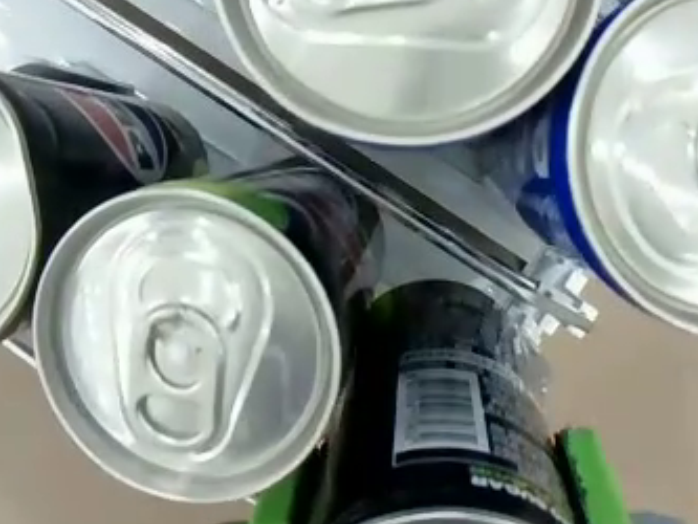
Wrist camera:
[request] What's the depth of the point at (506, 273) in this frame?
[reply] About 23 cm
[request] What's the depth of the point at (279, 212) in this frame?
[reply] About 12 cm
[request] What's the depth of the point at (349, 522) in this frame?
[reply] About 11 cm
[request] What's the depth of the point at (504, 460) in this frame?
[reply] About 12 cm
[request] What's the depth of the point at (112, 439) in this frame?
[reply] About 13 cm
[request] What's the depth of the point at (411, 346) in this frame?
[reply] About 16 cm
